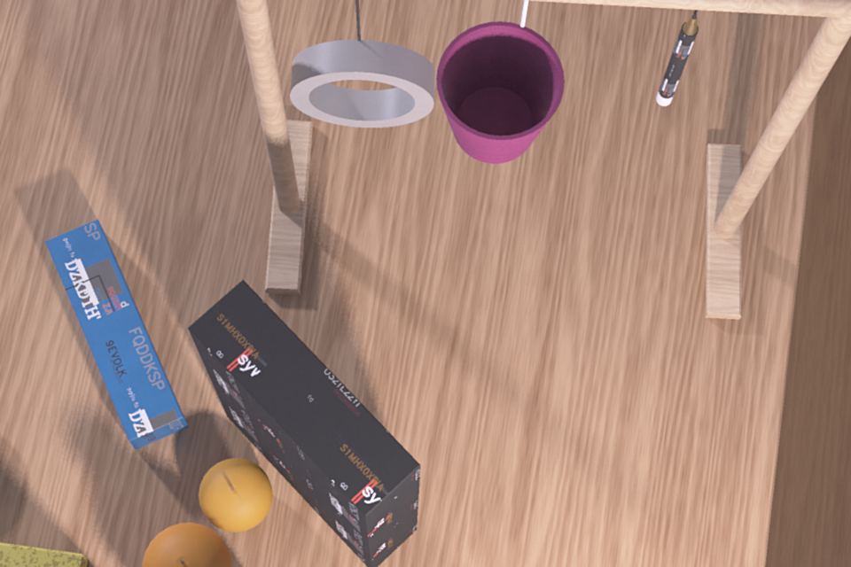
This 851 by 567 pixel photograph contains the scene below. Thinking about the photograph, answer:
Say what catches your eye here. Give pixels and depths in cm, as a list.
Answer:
- box [116, 335]: 148.9 cm

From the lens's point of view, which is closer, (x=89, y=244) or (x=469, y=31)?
(x=469, y=31)

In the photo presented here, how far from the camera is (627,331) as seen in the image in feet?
5.04

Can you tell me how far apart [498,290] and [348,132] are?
0.653ft

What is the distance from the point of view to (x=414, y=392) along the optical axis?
151.9 cm

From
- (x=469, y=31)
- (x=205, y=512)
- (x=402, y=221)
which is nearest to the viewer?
(x=469, y=31)

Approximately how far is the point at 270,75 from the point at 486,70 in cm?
15.7

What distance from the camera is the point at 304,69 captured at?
122.5 centimetres

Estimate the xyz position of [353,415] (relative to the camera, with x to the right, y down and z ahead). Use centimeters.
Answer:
(-5.0, 9.1, 121.1)

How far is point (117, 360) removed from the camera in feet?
4.87

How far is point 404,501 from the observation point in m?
1.29

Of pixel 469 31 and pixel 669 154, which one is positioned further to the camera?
pixel 669 154

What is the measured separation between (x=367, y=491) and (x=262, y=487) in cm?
26.9

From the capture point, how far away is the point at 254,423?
1.35m

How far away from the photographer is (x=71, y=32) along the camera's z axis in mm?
1611

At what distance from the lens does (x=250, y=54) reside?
122.6 centimetres

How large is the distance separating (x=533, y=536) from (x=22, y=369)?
18.16 inches

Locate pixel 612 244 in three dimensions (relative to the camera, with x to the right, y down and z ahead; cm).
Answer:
(16.5, -3.5, 156.0)
